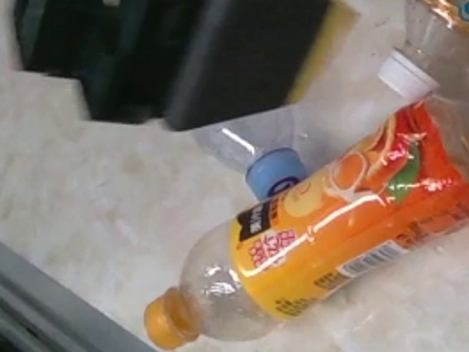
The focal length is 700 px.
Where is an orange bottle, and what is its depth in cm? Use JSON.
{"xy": [413, 182], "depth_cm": 31.1}
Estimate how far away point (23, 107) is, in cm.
60.9
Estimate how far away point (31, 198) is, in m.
0.558
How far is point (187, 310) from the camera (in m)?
0.367
